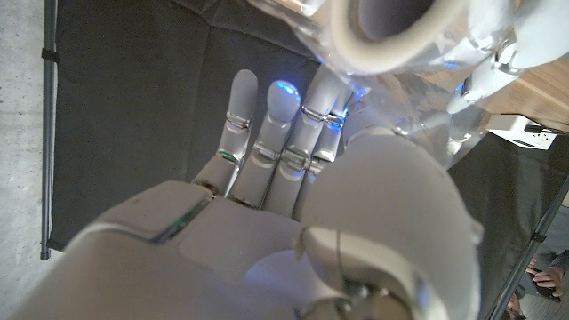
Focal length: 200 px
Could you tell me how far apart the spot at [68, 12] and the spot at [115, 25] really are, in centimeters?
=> 11.6 cm.
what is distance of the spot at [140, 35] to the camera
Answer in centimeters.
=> 52.4 cm.
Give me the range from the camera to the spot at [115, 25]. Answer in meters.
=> 0.519 m.
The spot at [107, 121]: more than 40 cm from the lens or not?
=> Yes.
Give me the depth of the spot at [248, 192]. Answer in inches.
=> 4.3 in.
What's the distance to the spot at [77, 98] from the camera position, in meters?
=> 0.561 m.
